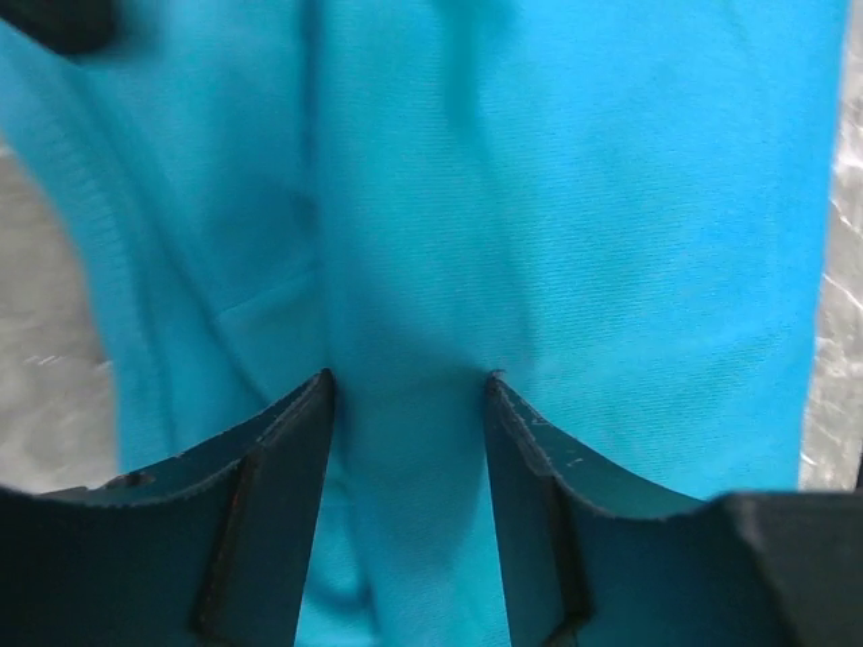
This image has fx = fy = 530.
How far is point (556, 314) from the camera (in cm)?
14.5
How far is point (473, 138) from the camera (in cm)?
13.2
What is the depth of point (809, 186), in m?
0.16
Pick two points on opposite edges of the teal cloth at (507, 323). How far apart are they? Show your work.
Physical size ≈ 22.1 cm
Opposite edges: (99, 323), (813, 323)
Size in the image = 813 − 99 = 714 px
